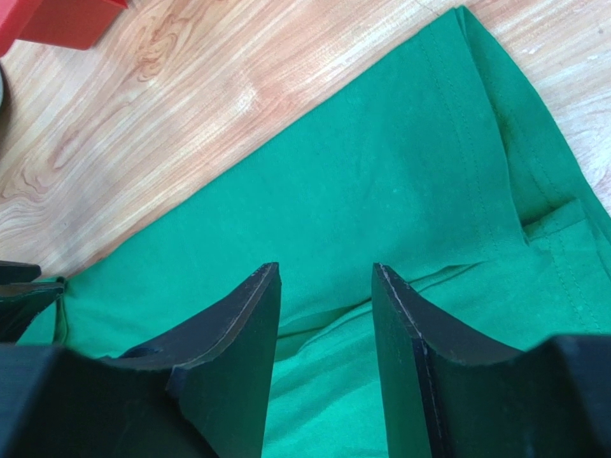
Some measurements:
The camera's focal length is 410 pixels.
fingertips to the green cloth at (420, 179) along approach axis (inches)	3.2
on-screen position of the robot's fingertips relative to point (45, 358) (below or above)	above
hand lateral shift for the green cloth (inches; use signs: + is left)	-2.0
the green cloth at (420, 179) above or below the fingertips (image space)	above
